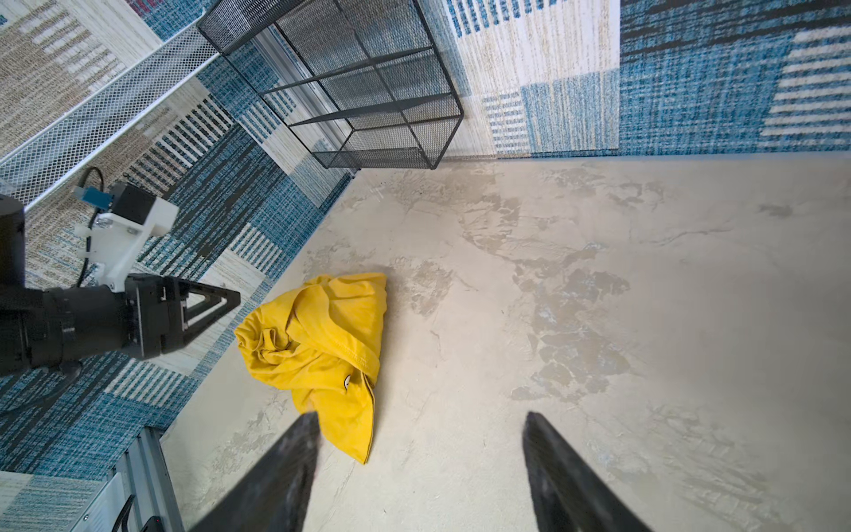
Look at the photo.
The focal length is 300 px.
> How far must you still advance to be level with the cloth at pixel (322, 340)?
approximately 0.247 meters
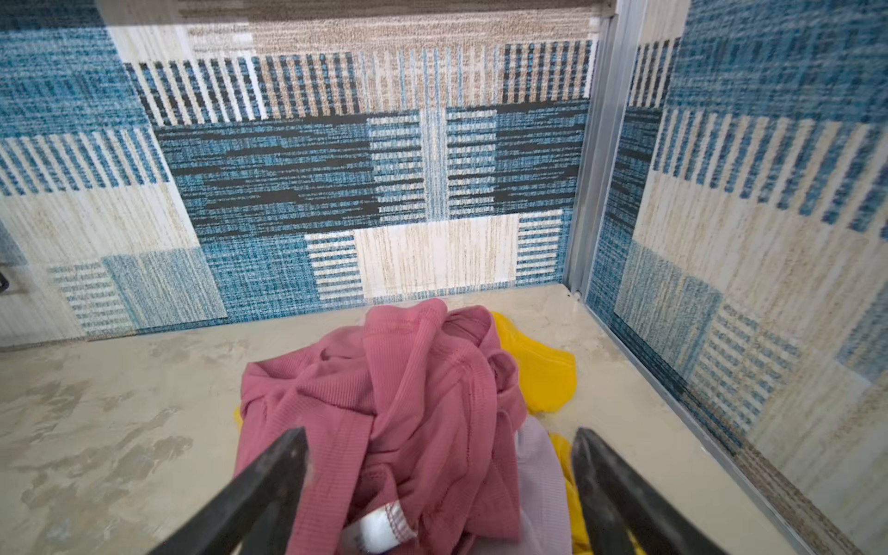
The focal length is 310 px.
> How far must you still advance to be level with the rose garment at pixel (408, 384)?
approximately 0.070 meters
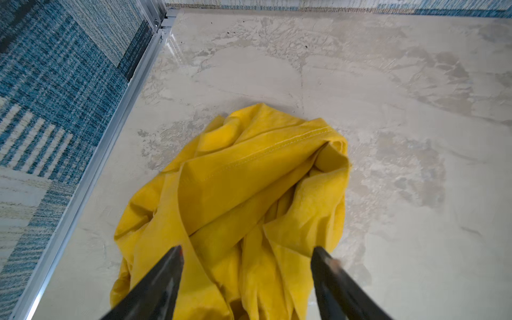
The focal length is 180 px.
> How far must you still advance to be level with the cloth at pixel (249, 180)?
approximately 0.063 meters
